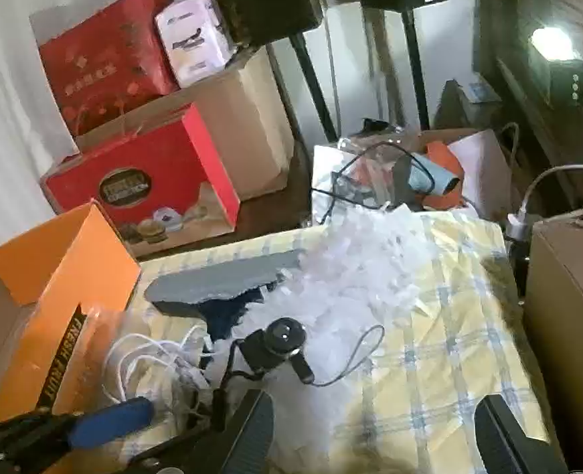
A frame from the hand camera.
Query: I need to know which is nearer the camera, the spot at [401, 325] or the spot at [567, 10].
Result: spot at [401, 325]
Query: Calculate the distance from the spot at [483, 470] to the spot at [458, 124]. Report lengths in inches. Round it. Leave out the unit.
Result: 37
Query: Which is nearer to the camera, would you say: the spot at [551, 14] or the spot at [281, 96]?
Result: spot at [551, 14]
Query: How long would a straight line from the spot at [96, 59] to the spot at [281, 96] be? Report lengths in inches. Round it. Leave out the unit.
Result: 18
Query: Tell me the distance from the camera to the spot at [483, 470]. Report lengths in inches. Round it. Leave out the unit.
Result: 7
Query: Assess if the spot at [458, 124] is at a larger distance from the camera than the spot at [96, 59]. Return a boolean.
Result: True
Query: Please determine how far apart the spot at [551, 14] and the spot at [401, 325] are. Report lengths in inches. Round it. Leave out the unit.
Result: 29
